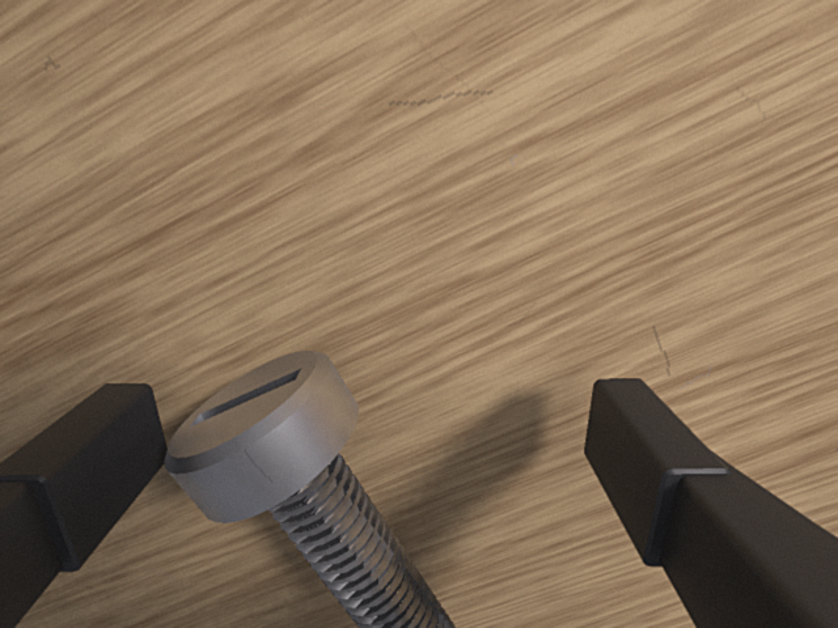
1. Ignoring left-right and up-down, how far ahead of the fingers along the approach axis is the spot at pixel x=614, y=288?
0.019 m ahead.
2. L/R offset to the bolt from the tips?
0.015 m to the left, more or less.
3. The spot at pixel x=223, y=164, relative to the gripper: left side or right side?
left
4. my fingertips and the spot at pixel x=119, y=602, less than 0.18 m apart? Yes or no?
yes
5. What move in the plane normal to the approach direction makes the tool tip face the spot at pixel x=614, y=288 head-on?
Adjust 0.056 m to the right and 0.024 m up.
